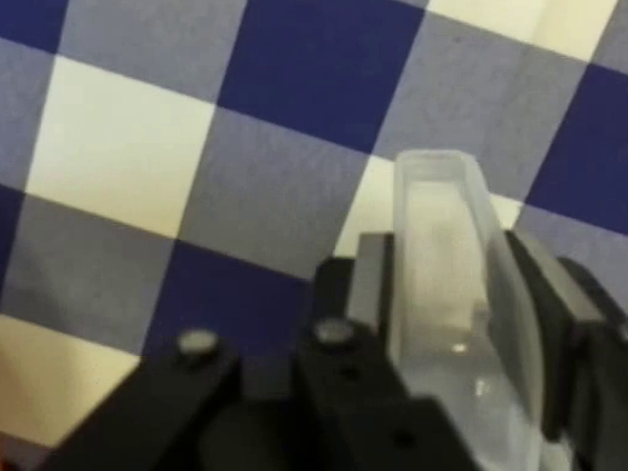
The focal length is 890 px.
Depth of the spot at pixel <409, 241> from the viewer?
A. 365 mm
B. 799 mm
C. 167 mm

C.

Which sits further from the lens, the spot at pixel <49, 354> or the spot at pixel <598, 57>?
A. the spot at pixel <49, 354>
B. the spot at pixel <598, 57>

A.

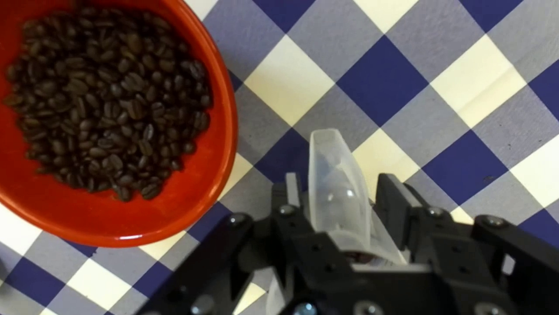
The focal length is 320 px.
Depth of the red bowl at <203, 175> from the viewer?
A. 212 mm
B. 117 mm

A.

Which sits further from the lens, the spot at pixel <229, 149> or the spot at pixel <246, 75>?
A. the spot at pixel <246, 75>
B. the spot at pixel <229, 149>

A.

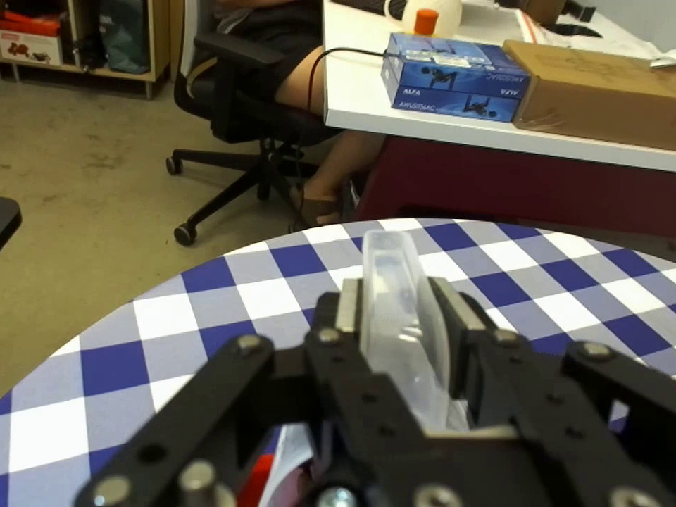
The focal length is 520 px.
Depth of the blue box at <454, 74> from the viewer?
A. 765 mm
B. 412 mm

A.

Which sits further from the lens, the spot at pixel <229, 227> or the spot at pixel <79, 110>?
A. the spot at pixel <229, 227>
B. the spot at pixel <79, 110>

B.

